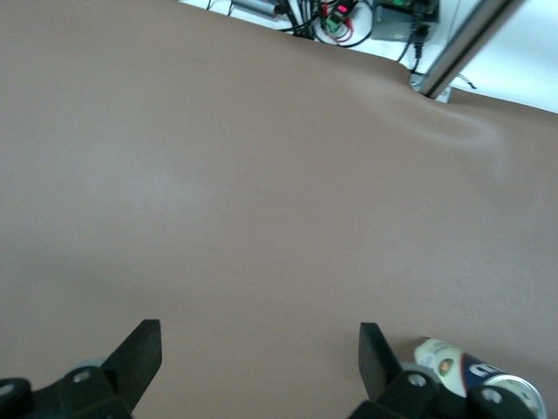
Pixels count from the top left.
Query: How far apart are the spot at x=77, y=236 and the spot at x=146, y=68 in real space, point to point (cm)? Round it. Just the number.
Result: 36
Query: The spot at x=20, y=276: more than 100 centimetres from the lens or not? Yes or no?
Result: no
Query: How far from the spot at x=199, y=336 is the spot at x=167, y=103 (cm)? Round it. Just the number.
Result: 45
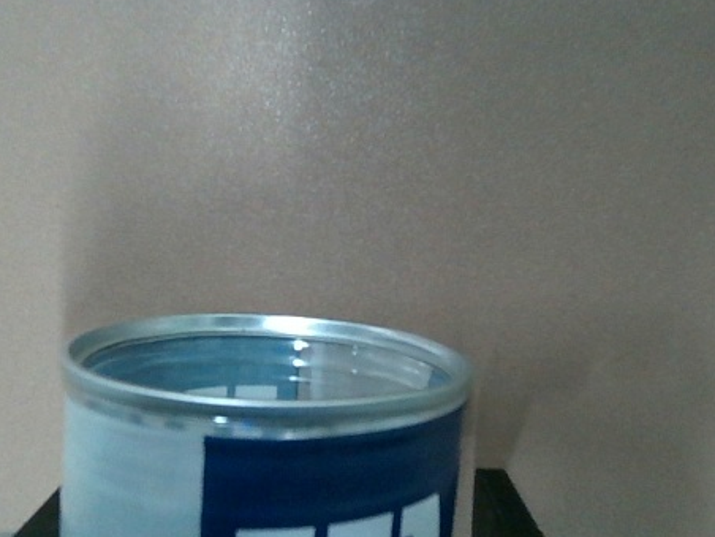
Query: How far apart are the spot at x=238, y=124 and the spot at x=478, y=105 in real space, point to point (cm)? Round it. Just the number.
Result: 6
Query: The spot at x=478, y=105: more than 20 centimetres from the lens or not? Yes or no?
Result: no
Query: How far from the spot at x=192, y=477 is the spot at x=220, y=182 (cm)? Round it. Just the number.
Result: 8
